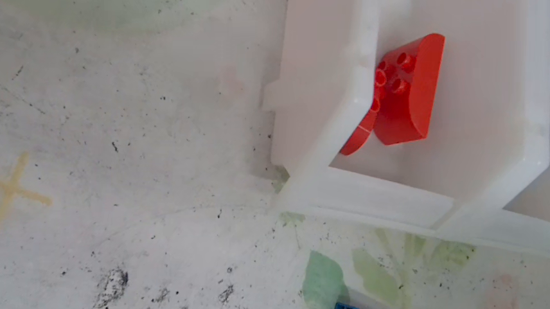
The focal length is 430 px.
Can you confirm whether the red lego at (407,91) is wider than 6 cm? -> no
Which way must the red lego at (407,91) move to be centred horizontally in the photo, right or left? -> left
